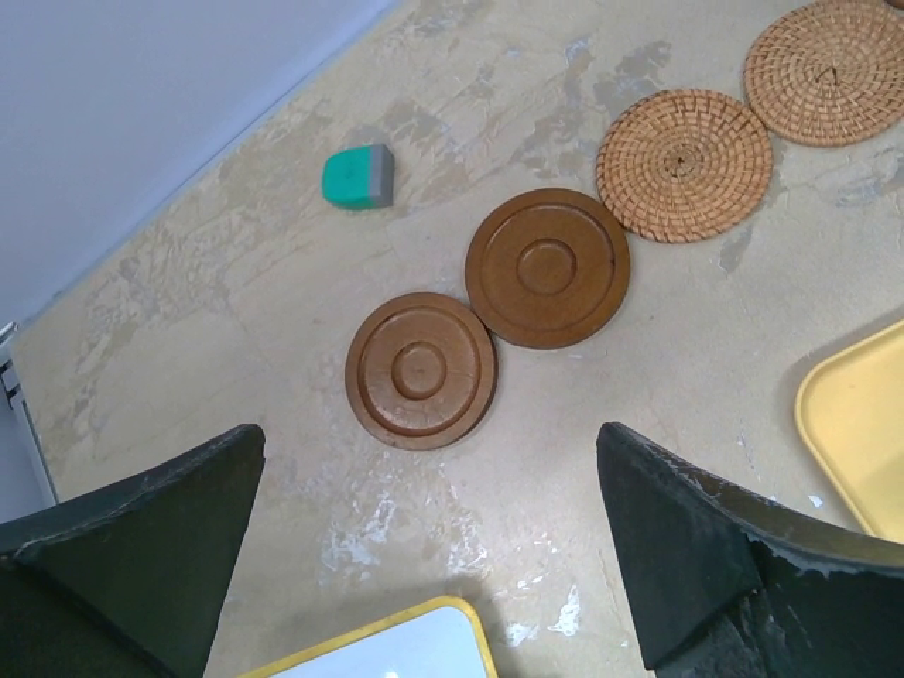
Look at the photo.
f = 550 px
Can you tell me whether the small teal block located at 359,175 or the coaster located at 547,267 is closer to the gripper's fingertips?
(a) the coaster (b) the small teal block

a

To reach the yellow tray located at 849,408, which way would the small teal block located at 359,175 need to slide across the image, right or left?
(a) right (b) left

a

Considering only the image's vertical axis, to reach the yellow tray located at 849,408, which way does the coaster located at 547,267 need to move?
(a) down (b) up

a

